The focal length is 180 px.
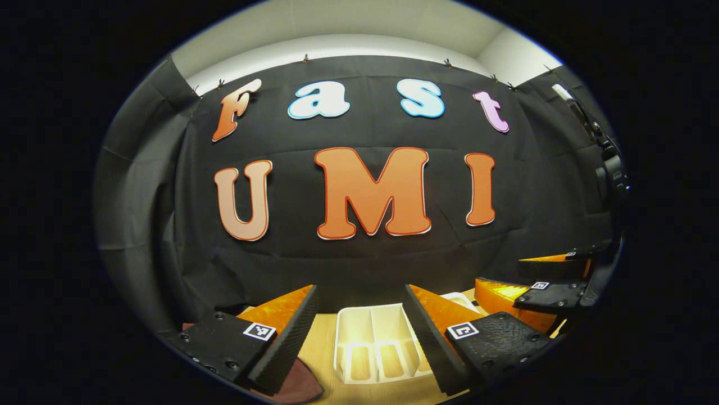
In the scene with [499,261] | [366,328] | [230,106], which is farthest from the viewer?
[499,261]

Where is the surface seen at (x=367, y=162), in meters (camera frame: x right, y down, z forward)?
(0.032, -0.157, 0.553)

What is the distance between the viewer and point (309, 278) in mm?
584

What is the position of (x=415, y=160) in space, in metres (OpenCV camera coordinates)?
(0.196, -0.175, 0.563)

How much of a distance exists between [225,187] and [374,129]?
1.938ft

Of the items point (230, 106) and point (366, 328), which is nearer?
point (366, 328)

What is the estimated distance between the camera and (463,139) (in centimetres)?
58.0

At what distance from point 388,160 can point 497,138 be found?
0.603 m

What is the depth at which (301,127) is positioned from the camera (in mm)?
540

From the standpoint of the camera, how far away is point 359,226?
1.859 ft

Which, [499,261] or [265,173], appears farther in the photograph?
[499,261]

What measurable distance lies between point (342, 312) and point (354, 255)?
0.728 feet

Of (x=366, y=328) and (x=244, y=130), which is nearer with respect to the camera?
(x=366, y=328)

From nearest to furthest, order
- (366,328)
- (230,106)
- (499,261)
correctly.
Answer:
(366,328)
(230,106)
(499,261)

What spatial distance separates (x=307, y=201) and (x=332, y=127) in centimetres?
29.2

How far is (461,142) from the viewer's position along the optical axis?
577 mm

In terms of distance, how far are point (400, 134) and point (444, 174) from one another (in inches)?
8.72

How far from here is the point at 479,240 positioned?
614 mm

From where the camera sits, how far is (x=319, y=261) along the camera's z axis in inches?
22.72

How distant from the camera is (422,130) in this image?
0.564 m

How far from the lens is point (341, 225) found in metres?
0.559

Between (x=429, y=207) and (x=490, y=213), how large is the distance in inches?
12.34

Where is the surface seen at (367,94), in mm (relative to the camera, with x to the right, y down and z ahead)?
(36, -476, 553)
